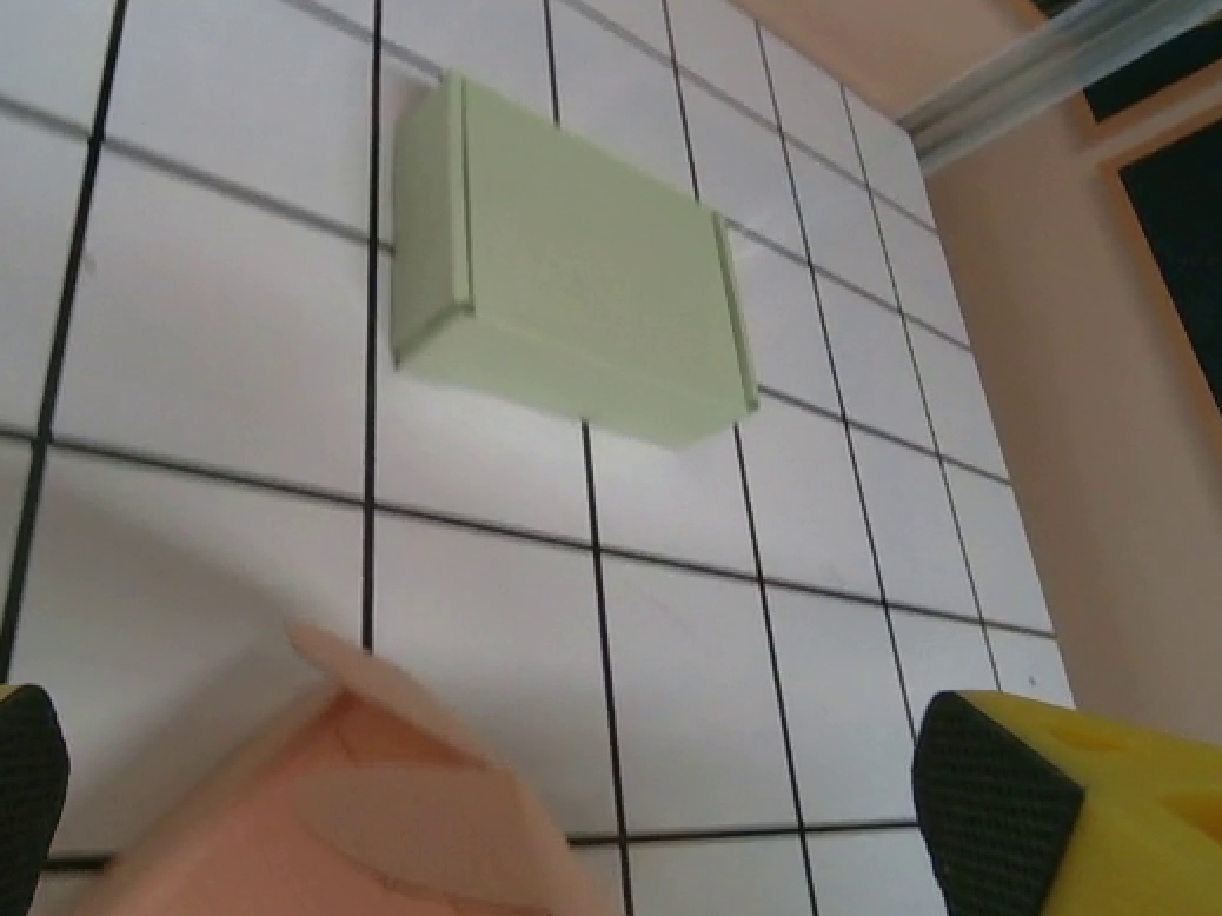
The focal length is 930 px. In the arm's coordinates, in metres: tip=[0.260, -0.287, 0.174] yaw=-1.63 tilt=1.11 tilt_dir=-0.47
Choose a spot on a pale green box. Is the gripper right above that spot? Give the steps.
Pale green box: at (561, 283)
Spot straight below the gripper: (23, 819)
Offset right in the picture ~ 0.131 m
Offset up in the picture ~ 0.178 m
Picture right, in the arm's axes = (cos(yaw), sin(yaw)) = (cos(-1.63), sin(-1.63)) = (-0.059, -0.998)
Picture up, in the arm's axes = (-sin(yaw), cos(yaw)) = (0.998, -0.059)
Move = offset right * picture right + offset up * picture up = 0.131 * (-0.059, -0.998) + 0.178 * (0.998, -0.059) = (0.170, -0.141) m
Target = tip + move = (0.260, -0.287) + (0.170, -0.141) = (0.430, -0.428) m
Length of the move = sqrt(0.170**2 + (-0.141)**2) = 0.221 m
Lined up (within 0.02 m)? 0.221 >= 0.02, so no
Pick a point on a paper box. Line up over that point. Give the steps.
Paper box: at (363, 830)
Spot straight below the gripper: (23, 819)
Offset right in the picture ~ 0.085 m
Offset up in the picture ~ 0.001 m
Picture right, in the arm's axes = (cos(yaw), sin(yaw)) = (cos(-1.63), sin(-1.63)) = (-0.059, -0.998)
Picture up, in the arm's axes = (-sin(yaw), cos(yaw)) = (0.998, -0.059)
Move = offset right * picture right + offset up * picture up = 0.085 * (-0.059, -0.998) + 0.001 * (0.998, -0.059) = (-0.004, -0.085) m
Target = tip + move = (0.260, -0.287) + (-0.004, -0.085) = (0.256, -0.372) m
Length of the move = sqrt((-0.004)**2 + (-0.085)**2) = 0.085 m
Lined up to begin with (within 0.02 m)? 0.085 >= 0.02, so no
